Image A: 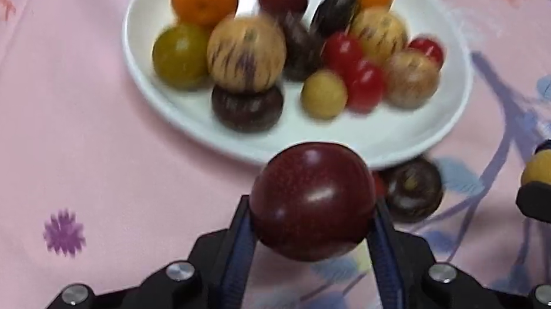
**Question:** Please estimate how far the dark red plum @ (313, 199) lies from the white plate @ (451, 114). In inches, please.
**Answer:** 6

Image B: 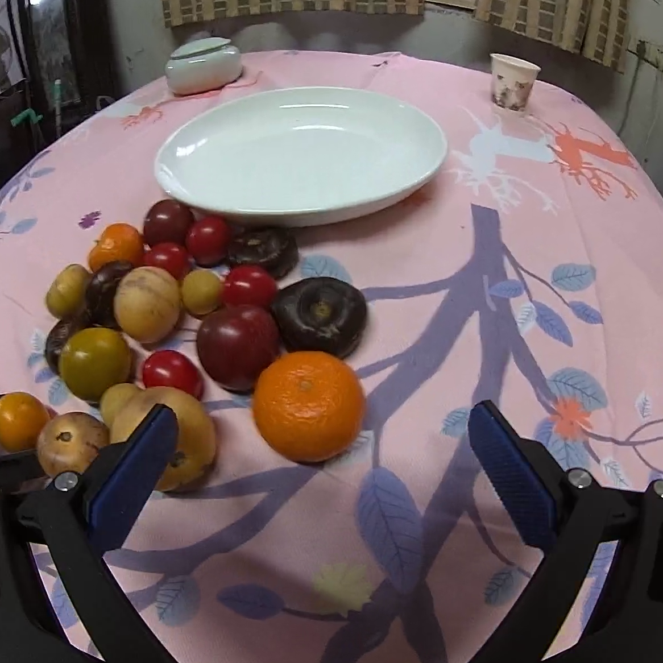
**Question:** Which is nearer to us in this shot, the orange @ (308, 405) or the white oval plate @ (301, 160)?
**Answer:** orange

